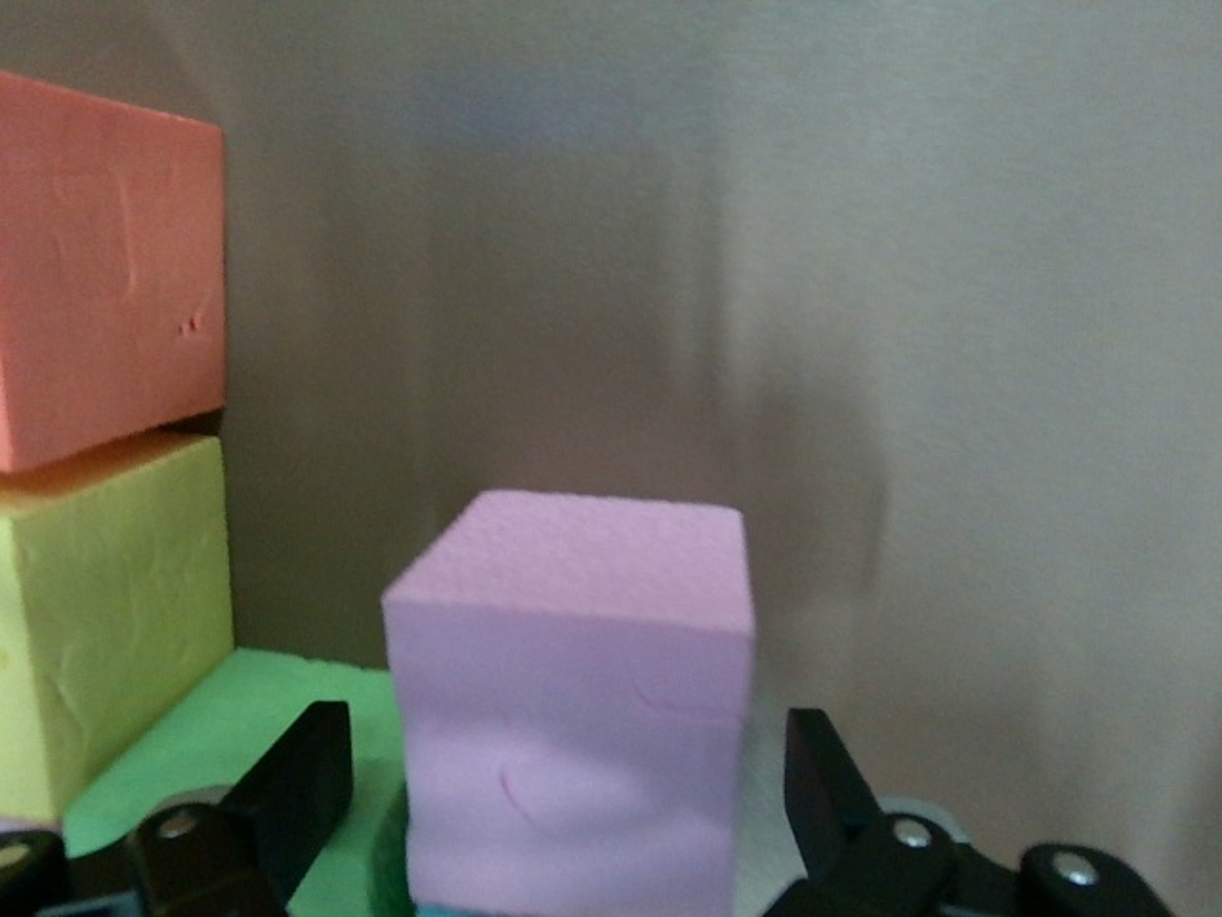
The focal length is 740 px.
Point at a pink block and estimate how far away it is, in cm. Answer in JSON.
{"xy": [569, 635], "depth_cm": 11.5}
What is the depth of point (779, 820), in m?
0.19
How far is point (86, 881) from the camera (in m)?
0.10
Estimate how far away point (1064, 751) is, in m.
0.18
